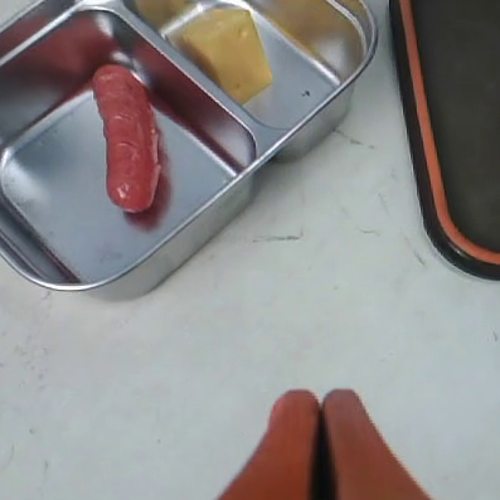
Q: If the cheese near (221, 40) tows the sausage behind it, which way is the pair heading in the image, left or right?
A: Right
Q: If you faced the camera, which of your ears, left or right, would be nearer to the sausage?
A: Right
